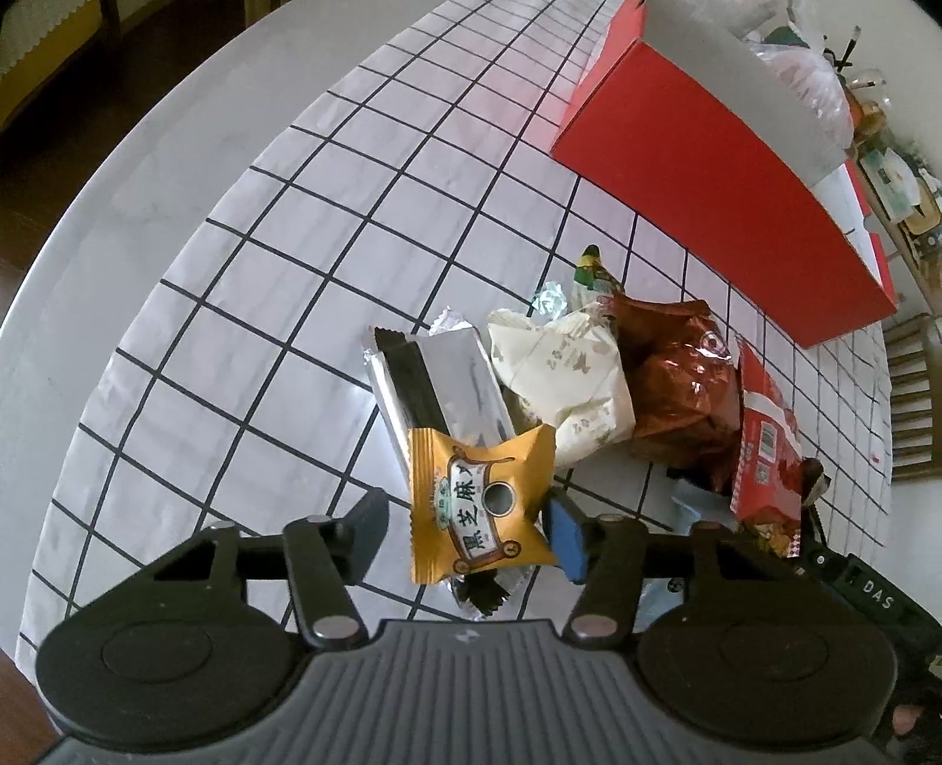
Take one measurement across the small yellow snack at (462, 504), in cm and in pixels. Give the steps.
True span ≈ 4.0 cm
Opposite edges: (412, 505), (538, 503)
Span in the image = √((538 - 412)² + (505 - 503)²) = 126 px
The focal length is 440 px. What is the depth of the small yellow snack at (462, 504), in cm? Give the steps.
Depth = focal length × true span / span in the image = 440 × 4.0 / 126 = 14.0 cm
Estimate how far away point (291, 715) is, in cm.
4.0
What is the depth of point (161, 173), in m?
0.174
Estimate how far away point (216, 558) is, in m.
0.073
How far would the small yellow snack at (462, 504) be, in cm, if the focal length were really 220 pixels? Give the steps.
Depth = focal length × true span / span in the image = 220 × 4.0 / 126 = 7.0 cm
